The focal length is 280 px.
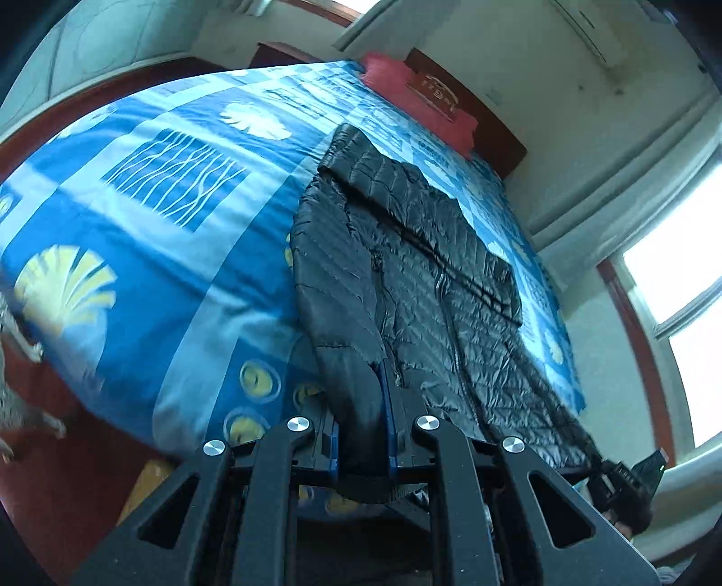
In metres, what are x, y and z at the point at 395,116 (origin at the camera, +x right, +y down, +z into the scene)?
(0.140, -0.822, 1.027)

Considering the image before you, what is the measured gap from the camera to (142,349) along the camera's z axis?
0.155 meters

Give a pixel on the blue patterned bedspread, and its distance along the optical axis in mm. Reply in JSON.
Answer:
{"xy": [149, 271], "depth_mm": 186}

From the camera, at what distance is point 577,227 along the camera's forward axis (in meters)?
0.867

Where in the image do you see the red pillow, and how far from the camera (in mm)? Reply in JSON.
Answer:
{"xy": [420, 104], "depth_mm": 1254}

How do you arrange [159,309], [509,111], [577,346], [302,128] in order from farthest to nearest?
[509,111]
[577,346]
[302,128]
[159,309]

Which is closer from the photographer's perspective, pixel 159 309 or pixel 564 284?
pixel 159 309

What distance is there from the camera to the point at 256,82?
48.3cm

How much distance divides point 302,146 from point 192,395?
1.410 feet

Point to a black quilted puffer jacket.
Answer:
(433, 289)

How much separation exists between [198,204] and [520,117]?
2.243 m

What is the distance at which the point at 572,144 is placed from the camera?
3.967ft

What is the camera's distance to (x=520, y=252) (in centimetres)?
101.0

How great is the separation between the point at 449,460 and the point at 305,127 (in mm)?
590

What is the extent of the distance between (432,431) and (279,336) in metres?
0.190

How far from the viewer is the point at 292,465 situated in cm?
6.3

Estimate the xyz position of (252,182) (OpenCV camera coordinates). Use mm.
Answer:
(-146, -155, 314)

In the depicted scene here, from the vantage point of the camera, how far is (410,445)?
7.3 centimetres

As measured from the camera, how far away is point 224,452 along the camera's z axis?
61 mm

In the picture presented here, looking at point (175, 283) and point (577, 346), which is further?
point (577, 346)
